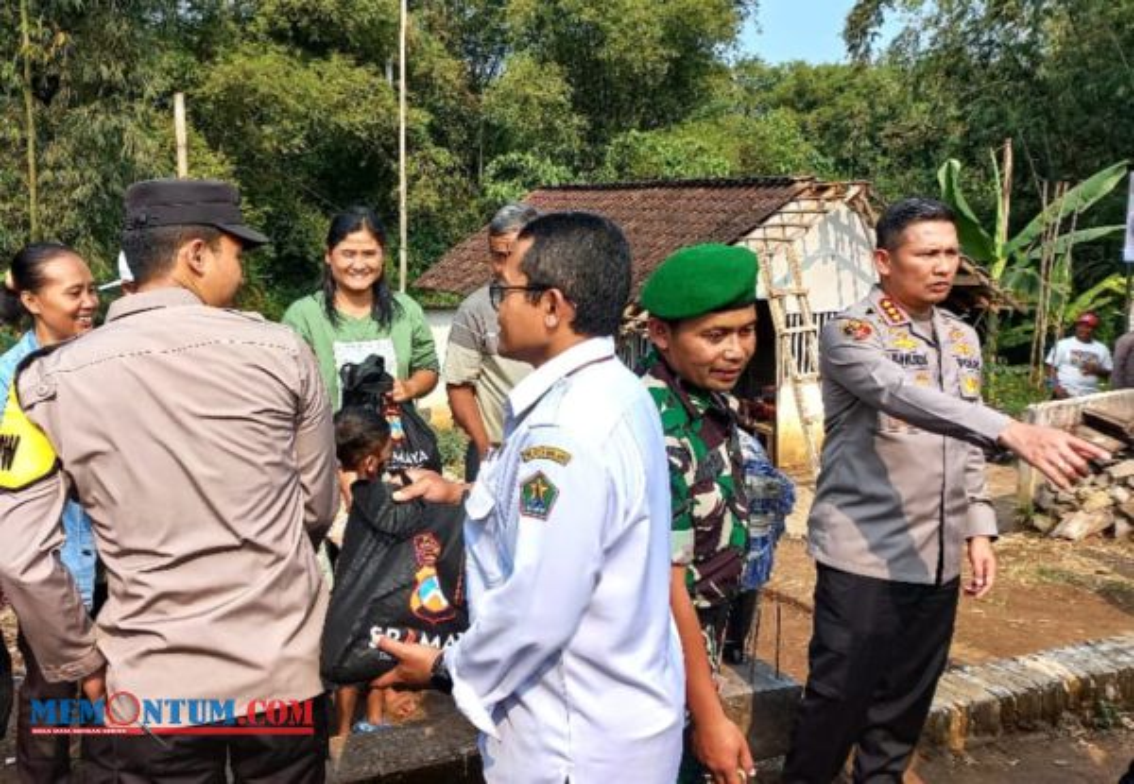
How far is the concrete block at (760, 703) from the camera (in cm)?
337.9
